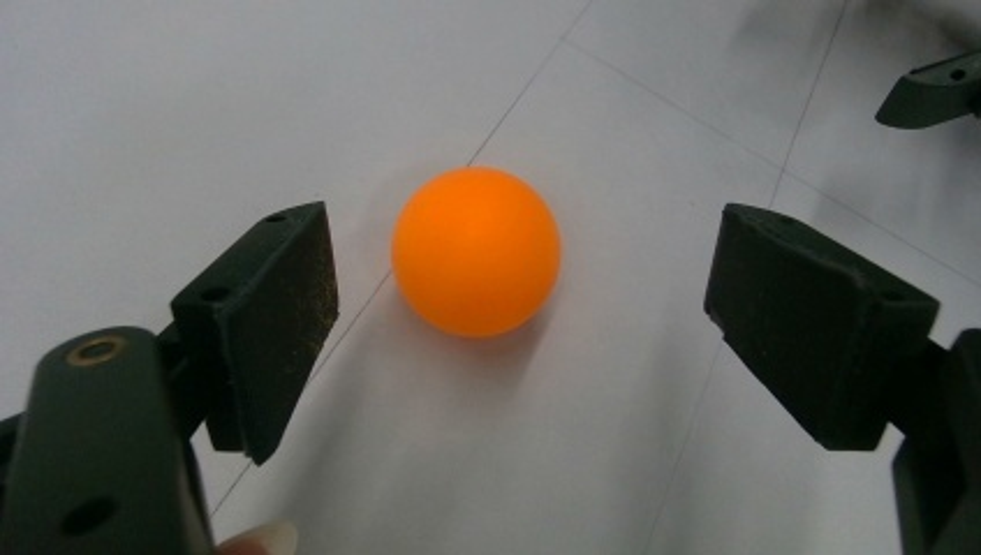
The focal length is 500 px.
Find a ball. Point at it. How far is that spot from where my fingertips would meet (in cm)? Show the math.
Where the fingertips would meet: pixel (512, 255), depth ≈ 10.8 cm
Ball: pixel (477, 250), depth ≈ 10.3 cm
Ahead = object depth − fingertip depth = 10.3 − 10.8 = -0.5 cm
Right of the fingertips ≈ -0.7 cm
Down from the fingertips ≈ -0.1 cm
Straight-line distance = √(ahead² + right² + down²) = √((-0.5)² + (-0.7)² + (-0.1)²) = 0.9 cm
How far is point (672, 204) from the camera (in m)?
0.164
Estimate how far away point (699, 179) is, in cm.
17.0
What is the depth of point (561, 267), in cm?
14.8
